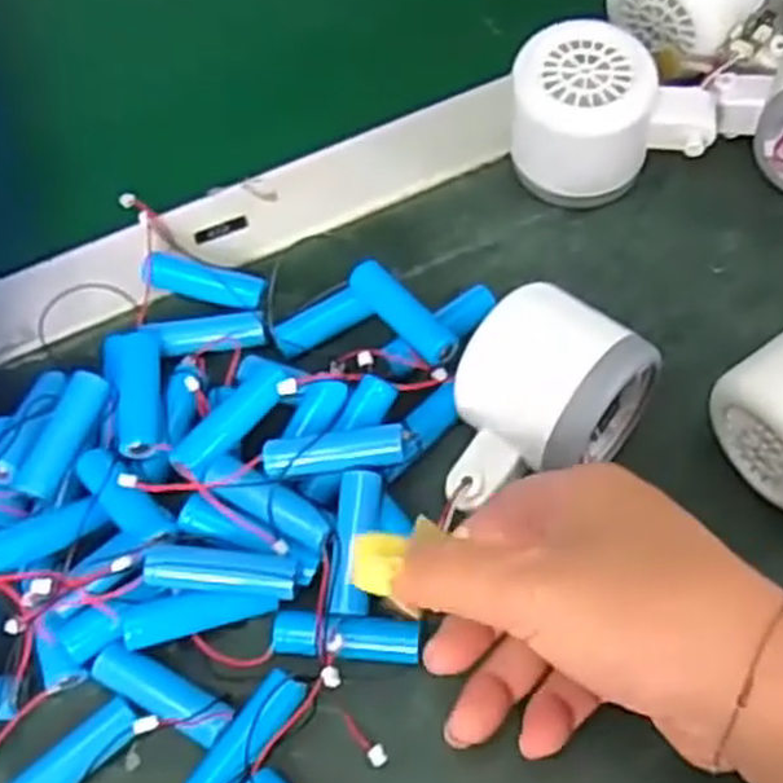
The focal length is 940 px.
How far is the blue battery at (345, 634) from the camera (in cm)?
31.9
